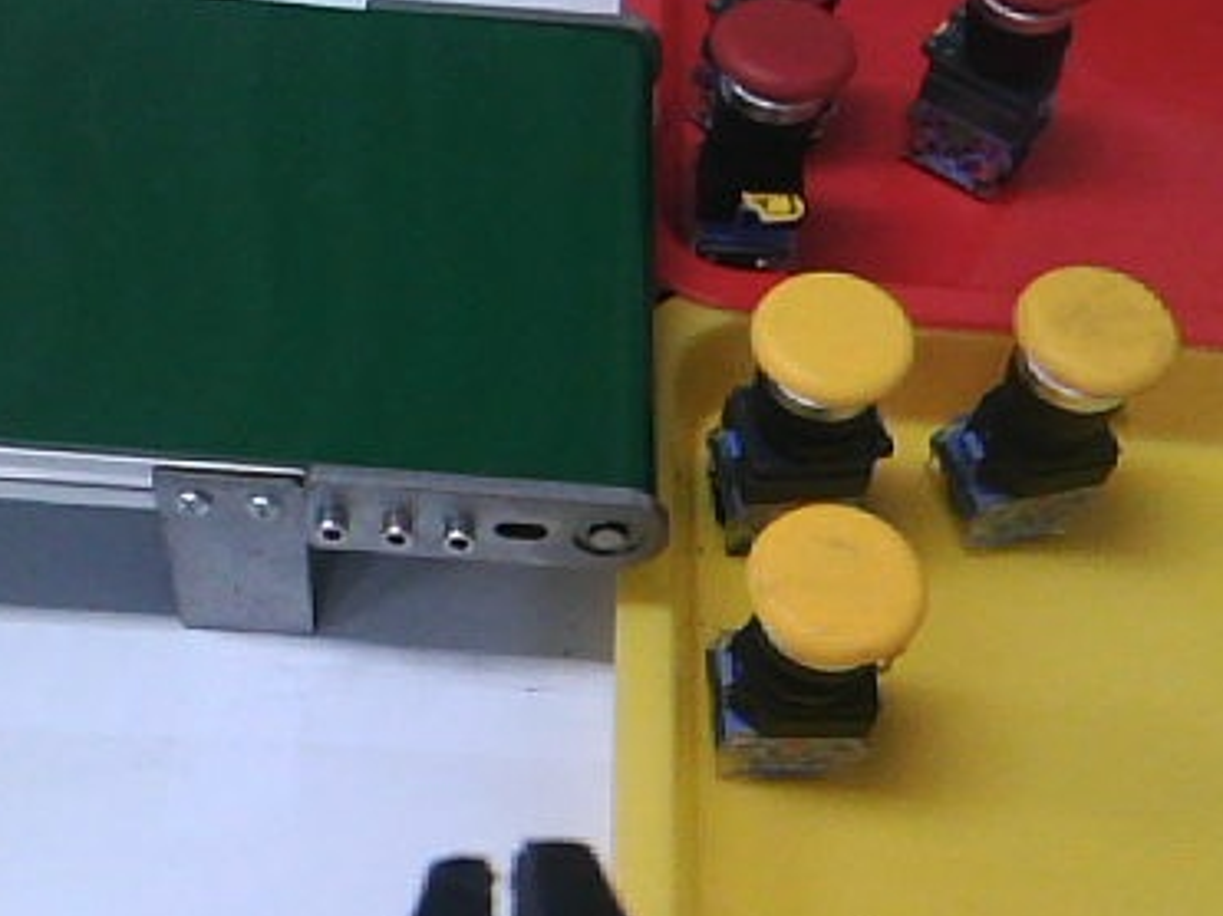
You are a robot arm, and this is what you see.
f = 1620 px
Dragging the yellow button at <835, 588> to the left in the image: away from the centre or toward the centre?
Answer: toward the centre
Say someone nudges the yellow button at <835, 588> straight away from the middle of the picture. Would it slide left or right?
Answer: right
